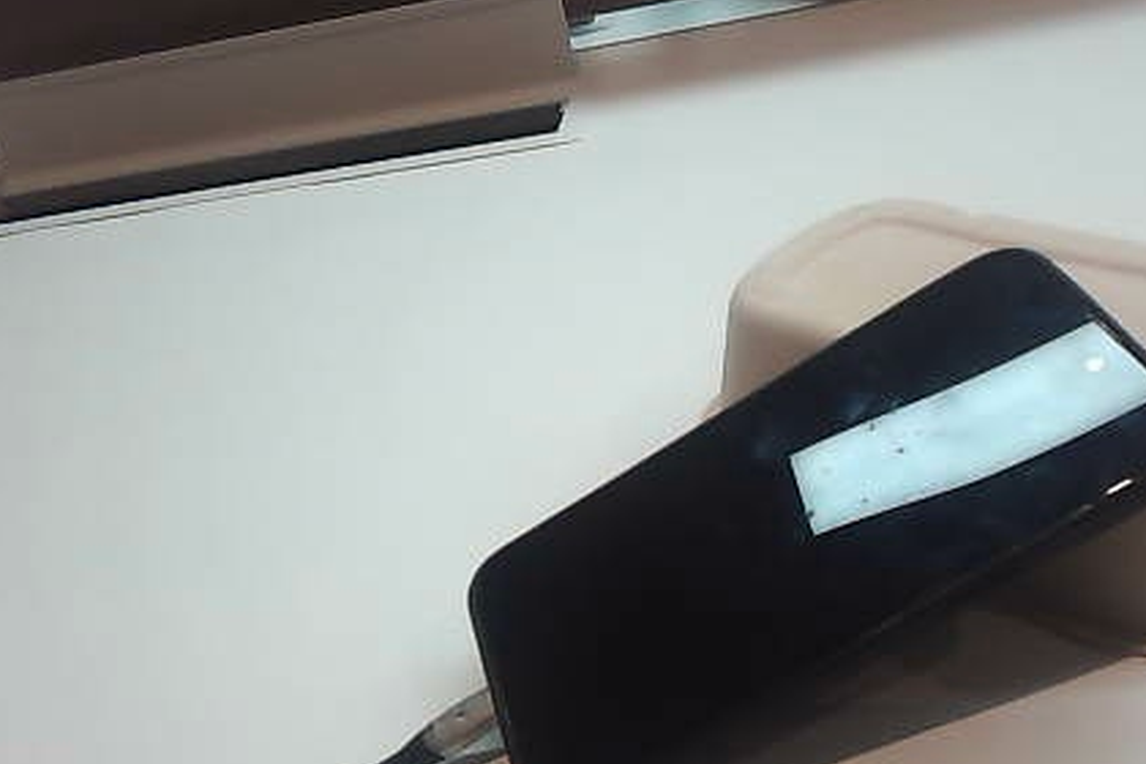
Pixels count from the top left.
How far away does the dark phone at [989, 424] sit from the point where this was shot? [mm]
266
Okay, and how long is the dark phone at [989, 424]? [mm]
161
